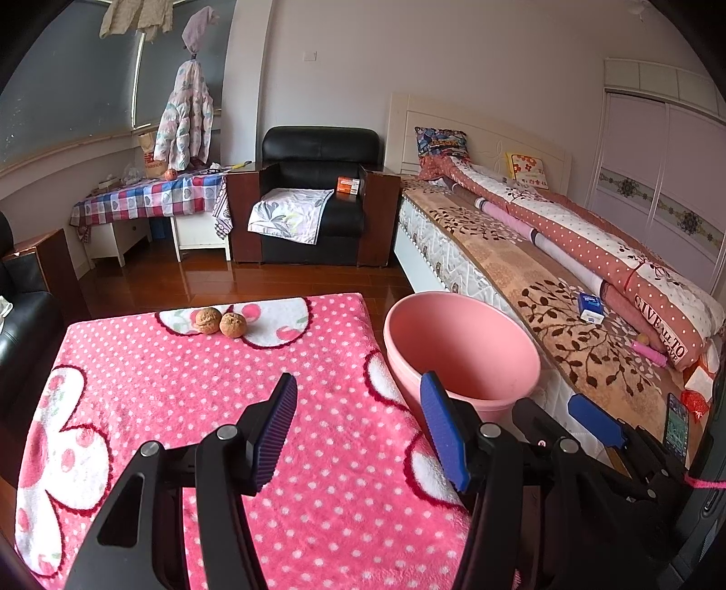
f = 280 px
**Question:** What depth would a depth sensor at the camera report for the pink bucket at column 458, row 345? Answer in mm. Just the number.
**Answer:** 470

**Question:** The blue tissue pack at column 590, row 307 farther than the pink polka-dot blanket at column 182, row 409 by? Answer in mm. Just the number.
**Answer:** 187

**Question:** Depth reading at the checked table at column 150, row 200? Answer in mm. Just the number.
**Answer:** 1210

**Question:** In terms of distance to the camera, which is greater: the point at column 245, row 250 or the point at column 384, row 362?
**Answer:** point at column 245, row 250

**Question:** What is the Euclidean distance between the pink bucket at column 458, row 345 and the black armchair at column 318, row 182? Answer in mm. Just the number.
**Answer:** 1546

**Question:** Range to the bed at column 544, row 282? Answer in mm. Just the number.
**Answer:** 574

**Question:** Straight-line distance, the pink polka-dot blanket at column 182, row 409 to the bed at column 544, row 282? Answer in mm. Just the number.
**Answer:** 743

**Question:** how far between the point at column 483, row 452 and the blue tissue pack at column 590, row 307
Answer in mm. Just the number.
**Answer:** 573

